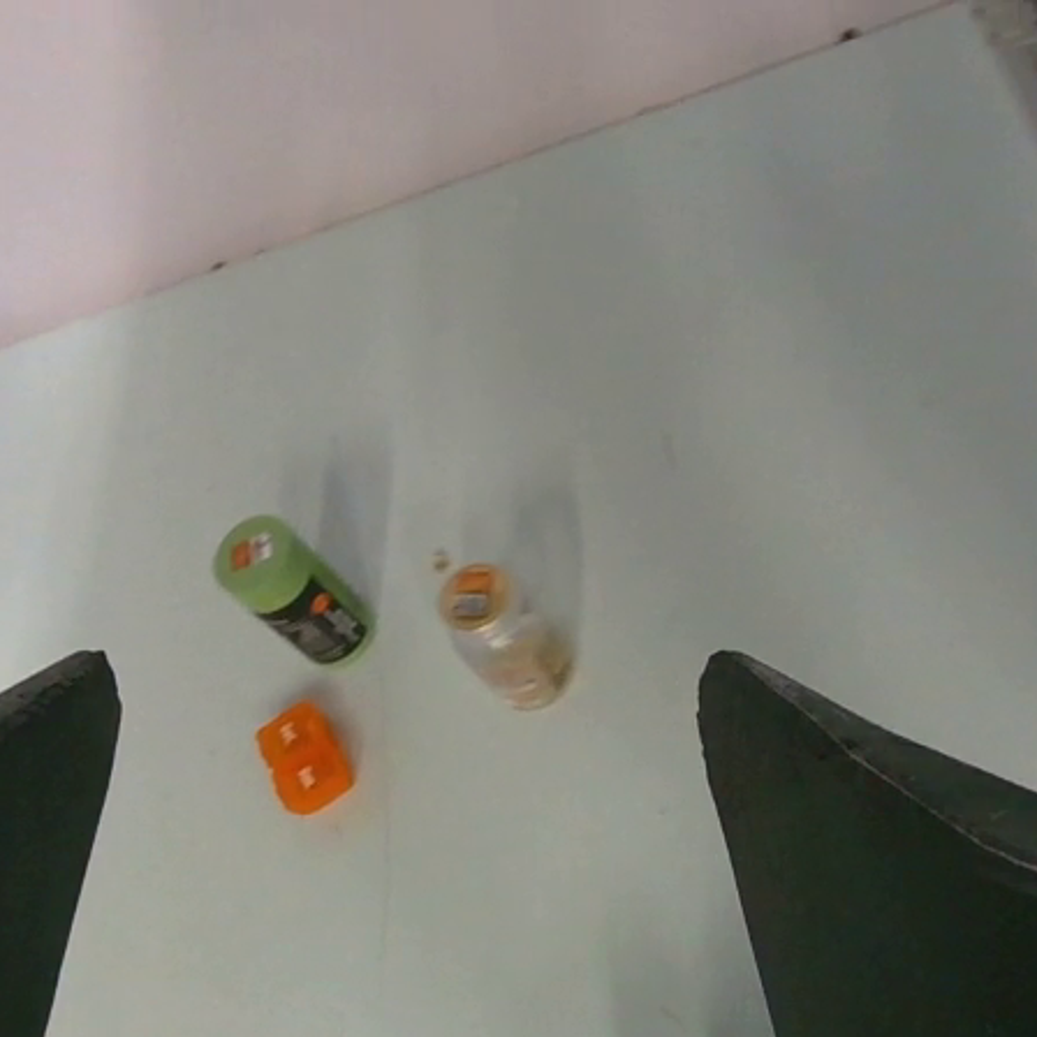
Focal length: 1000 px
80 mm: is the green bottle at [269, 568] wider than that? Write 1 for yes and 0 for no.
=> 0
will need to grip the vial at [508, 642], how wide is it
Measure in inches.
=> 1.6 in
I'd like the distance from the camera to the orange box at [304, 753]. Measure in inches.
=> 22.5 in
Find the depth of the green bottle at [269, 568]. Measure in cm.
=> 53.7 cm
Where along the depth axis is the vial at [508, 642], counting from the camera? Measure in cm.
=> 48.9 cm
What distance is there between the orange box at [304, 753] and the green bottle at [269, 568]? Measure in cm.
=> 11.2 cm
